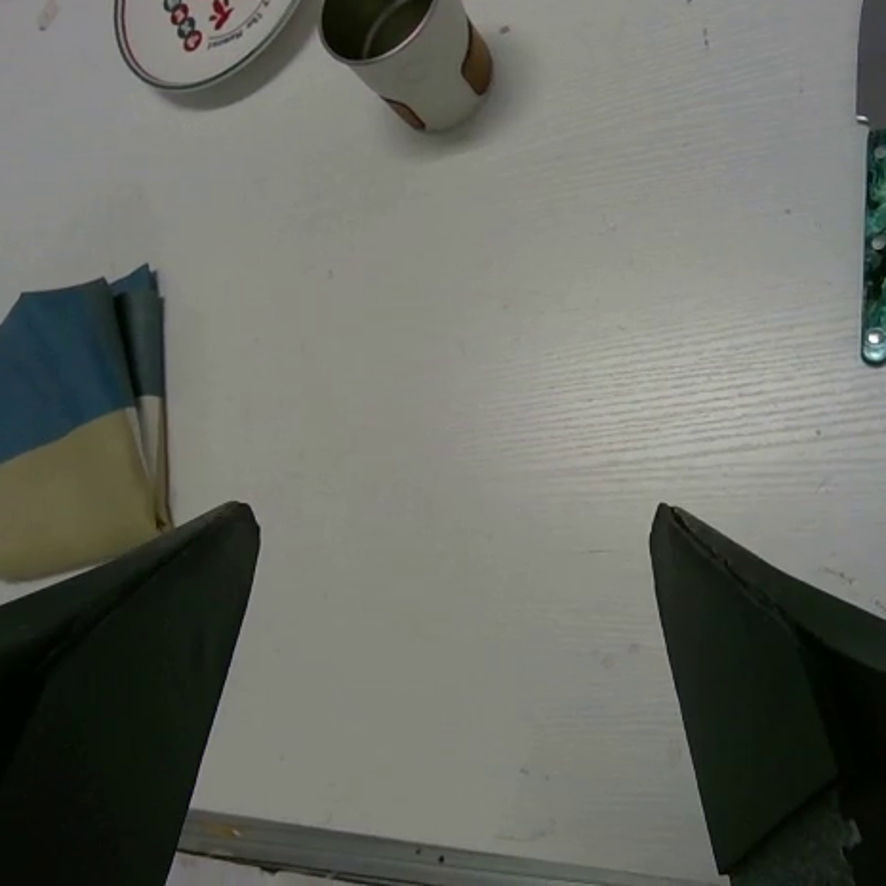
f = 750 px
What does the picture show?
A gripper's two dark fingers are over a white tabletop with a folded cloth, a cup, a round printed lid or plate and a green-handled knife around its edges.
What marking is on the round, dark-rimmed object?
red and dark printed symbols and lettering
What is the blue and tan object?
a folded cloth
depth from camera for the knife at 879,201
The camera sees the knife at 879,201 at a depth of 0.351 metres.
